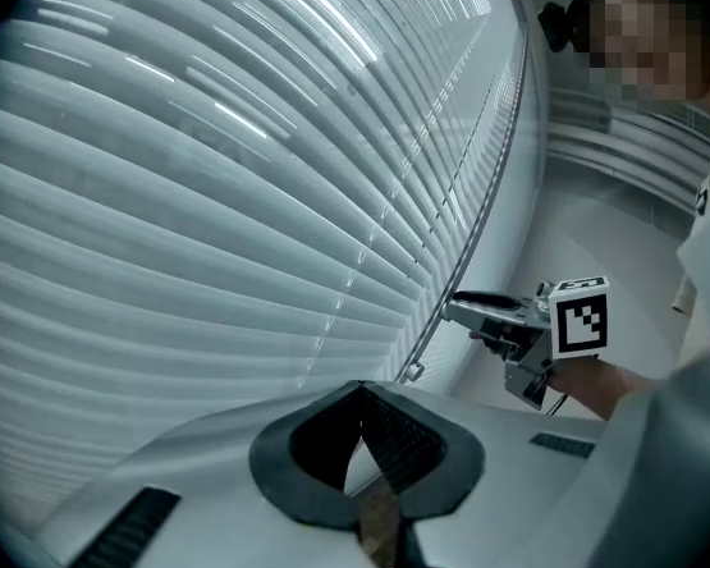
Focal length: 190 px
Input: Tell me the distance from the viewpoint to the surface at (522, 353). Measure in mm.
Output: 171
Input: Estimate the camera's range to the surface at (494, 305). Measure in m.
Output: 0.235
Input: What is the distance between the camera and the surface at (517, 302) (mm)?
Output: 205
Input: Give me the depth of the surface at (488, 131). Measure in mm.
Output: 226
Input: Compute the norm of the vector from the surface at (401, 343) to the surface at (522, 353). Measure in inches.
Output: 6.2
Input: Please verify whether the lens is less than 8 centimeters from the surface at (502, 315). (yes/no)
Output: No.
